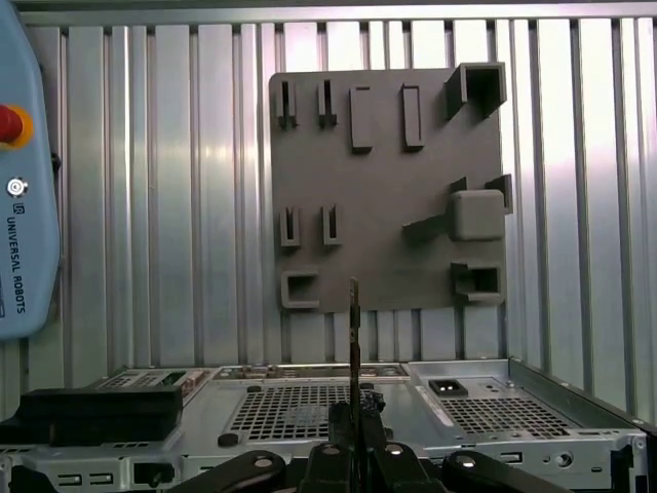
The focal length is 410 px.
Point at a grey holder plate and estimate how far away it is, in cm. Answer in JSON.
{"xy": [375, 148], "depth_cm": 36.5}
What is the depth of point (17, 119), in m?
0.324
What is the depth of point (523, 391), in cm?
31.7
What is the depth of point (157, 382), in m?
0.314
